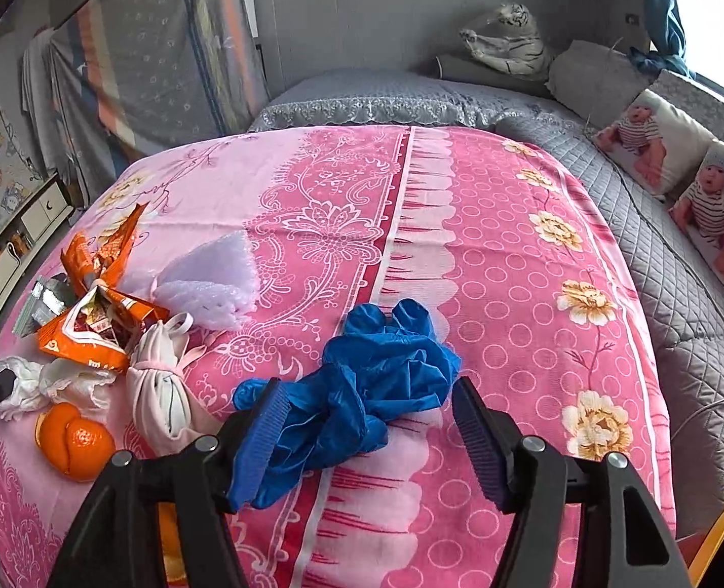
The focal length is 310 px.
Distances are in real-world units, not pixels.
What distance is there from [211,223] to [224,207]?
0.086 feet

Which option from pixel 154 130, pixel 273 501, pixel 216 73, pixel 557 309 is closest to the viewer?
pixel 273 501

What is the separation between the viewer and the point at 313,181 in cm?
29.4

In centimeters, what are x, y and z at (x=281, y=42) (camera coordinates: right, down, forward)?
(-54.3, -165.7, 150.3)

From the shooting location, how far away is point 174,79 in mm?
1212

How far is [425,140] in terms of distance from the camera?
34.0cm

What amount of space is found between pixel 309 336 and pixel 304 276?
0.05 meters

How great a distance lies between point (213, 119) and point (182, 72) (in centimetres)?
37.8

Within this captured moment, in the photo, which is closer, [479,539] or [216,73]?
[479,539]

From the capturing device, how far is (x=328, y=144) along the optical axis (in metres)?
0.34

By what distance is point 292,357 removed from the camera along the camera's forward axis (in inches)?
6.72

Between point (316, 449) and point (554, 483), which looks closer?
point (554, 483)

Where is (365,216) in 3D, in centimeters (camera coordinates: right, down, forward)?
(0.2, -6.3, 24.7)

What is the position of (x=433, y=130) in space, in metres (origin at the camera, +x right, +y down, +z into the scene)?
(0.092, -0.214, 0.360)

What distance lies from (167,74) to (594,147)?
210.6cm

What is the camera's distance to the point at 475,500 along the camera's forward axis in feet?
0.36

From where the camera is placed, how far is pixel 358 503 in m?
0.12

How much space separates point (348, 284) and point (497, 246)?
11.0 cm

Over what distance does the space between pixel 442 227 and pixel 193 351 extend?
0.643 ft

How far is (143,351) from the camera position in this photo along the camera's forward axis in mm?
137

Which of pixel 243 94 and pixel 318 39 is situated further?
pixel 318 39

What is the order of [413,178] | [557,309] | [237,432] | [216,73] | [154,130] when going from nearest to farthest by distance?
[237,432]
[557,309]
[413,178]
[216,73]
[154,130]

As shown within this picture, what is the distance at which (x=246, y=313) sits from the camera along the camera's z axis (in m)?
0.19
